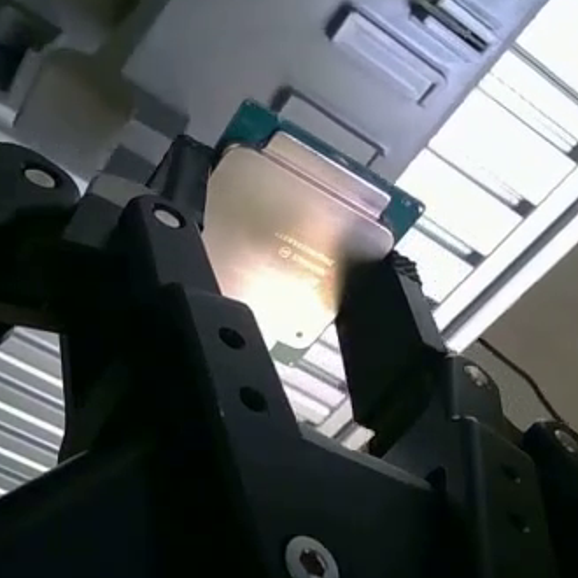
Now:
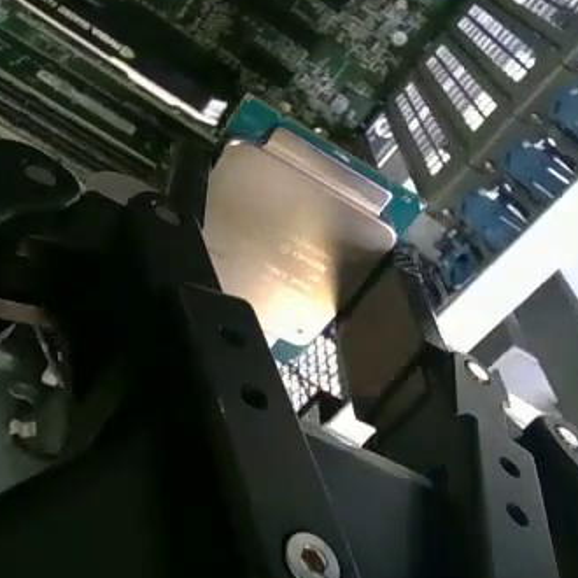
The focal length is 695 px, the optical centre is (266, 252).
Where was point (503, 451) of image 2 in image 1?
on the gripper
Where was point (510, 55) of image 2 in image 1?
out of view
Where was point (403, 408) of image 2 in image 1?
on the gripper
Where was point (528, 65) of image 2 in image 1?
out of view
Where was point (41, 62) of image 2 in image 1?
out of view
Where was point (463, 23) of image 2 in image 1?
out of view
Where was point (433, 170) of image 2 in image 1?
out of view
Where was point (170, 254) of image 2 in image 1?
on the gripper
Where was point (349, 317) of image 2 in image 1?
on the gripper
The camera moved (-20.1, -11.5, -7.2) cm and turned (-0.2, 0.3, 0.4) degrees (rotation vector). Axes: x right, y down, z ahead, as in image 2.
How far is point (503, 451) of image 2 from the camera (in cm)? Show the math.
In image 1: it moves with the camera, so can't triangulate
Estimated depth ≈ 9.4 cm
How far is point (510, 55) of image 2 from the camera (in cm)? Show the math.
In image 1: out of view, so can't triangulate
Estimated depth ≈ 23.9 cm
